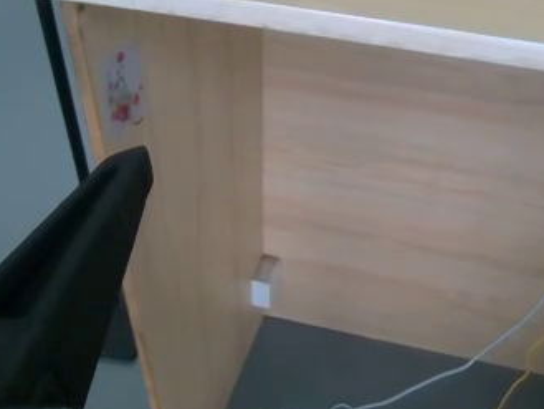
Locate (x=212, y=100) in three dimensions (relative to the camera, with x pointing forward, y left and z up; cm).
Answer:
(72.5, 7.8, 13.8)

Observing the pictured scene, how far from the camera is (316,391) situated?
1.152 metres

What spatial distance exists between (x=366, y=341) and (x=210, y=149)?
0.667 meters

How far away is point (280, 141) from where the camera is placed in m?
0.972

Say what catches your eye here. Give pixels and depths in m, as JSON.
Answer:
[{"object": "counter", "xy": [458, 42], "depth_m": 0.353}]

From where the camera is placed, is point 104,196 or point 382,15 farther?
point 382,15

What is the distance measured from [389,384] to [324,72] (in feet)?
2.256

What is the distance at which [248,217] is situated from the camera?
3.329 feet

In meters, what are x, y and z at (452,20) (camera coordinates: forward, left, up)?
(0.365, -0.127, 0.129)

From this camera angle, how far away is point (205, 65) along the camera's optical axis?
2.223 ft

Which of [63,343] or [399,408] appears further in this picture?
[399,408]

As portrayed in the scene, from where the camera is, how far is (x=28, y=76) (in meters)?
2.133

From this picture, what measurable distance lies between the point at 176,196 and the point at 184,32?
0.207 m

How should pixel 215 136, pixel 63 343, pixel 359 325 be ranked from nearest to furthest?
pixel 63 343, pixel 215 136, pixel 359 325

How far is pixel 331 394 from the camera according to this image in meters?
1.147

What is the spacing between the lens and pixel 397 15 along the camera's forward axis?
1.207ft

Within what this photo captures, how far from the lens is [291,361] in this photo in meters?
1.200

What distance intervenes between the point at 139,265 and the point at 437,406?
758 mm
